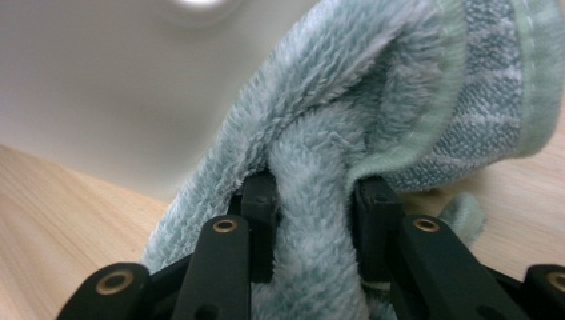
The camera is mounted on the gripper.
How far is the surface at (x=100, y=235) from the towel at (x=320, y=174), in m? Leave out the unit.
0.139
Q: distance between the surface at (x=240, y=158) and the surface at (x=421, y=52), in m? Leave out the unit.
0.054
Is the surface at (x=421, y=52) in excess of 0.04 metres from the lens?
yes
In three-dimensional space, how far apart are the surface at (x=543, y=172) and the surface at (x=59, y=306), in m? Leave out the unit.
0.226
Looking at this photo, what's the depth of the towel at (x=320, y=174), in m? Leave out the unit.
0.078
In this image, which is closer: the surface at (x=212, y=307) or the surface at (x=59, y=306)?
surface at (x=212, y=307)
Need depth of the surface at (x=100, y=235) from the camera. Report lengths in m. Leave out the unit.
0.156
